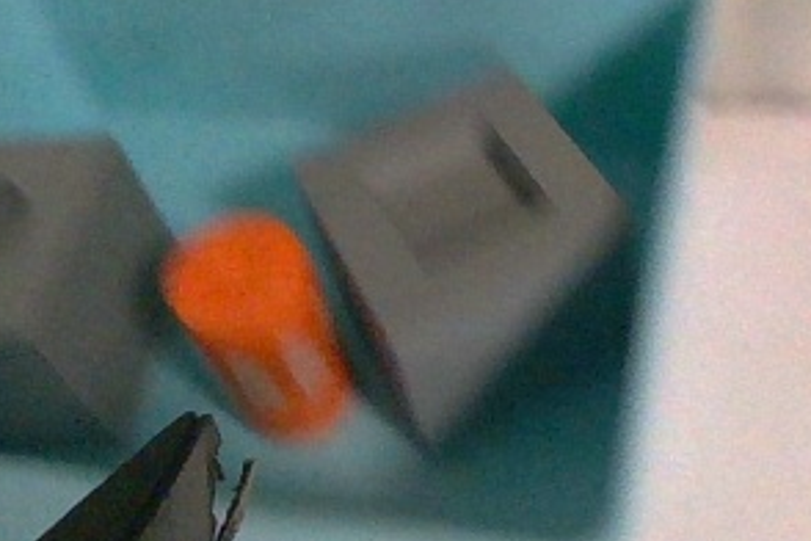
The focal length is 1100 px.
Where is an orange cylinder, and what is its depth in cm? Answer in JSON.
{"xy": [238, 285], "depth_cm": 34.5}
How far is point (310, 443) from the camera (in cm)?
40.4
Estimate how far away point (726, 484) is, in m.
0.384
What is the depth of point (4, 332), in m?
0.340
